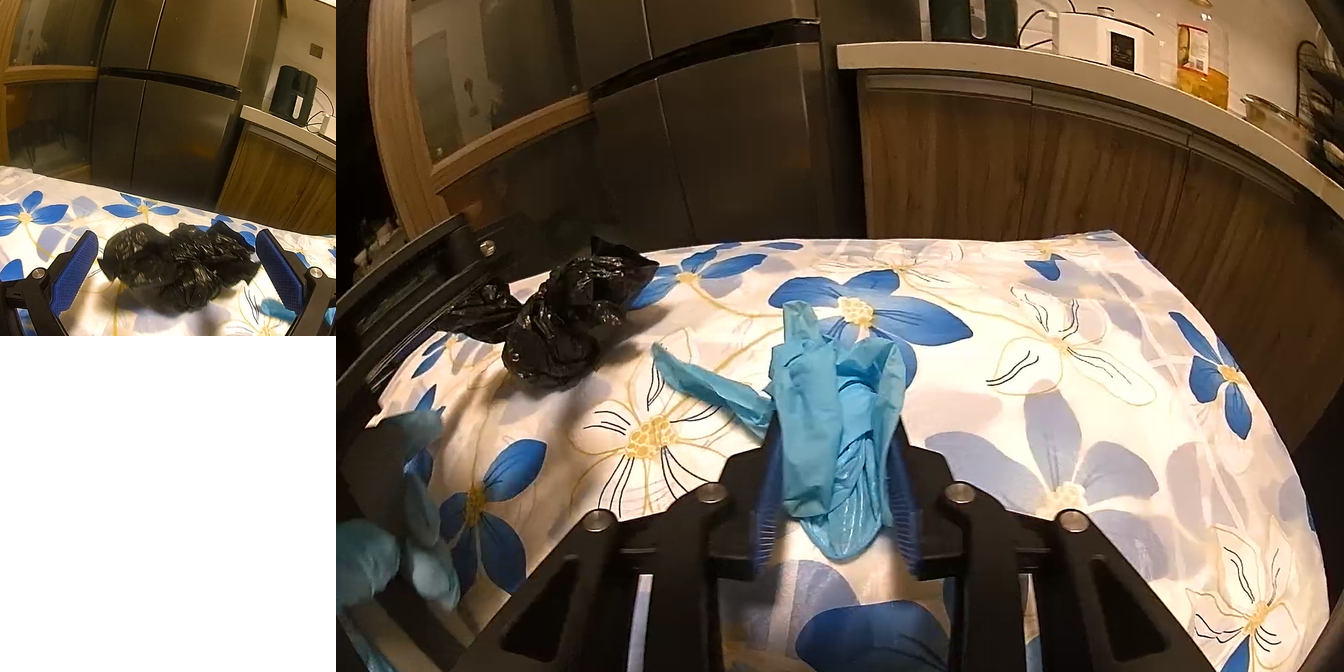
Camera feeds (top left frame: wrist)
Roughly how much farther back than the crumpled black plastic bag at (178, 265) is the point at (160, 150)? Tell me briefly.
Answer:
By about 0.644 m.
Find how much deeper the grey fridge at (171, 101) is than the point at (207, 62) in this image. Tell me briefly.
Answer:
by 0.115 m
the depth at the air fryer at (294, 95)? Tell me briefly.
Answer:
0.741 m from the camera.
Does the gap between the lens and the flowered tablecloth at (33, 200) exceed 0.1 m? (Y/N)
Answer:
Y
I need to know which is nearer the camera, the point at (250, 95) or the wooden counter at (317, 176). Tell me briefly.
Answer:
Looks like the wooden counter at (317, 176).
If I drew a straight line from the grey fridge at (171, 101) to the air fryer at (294, 95), how long would it be? Tell me briefly.
Answer:
About 0.616 m, straight-line.
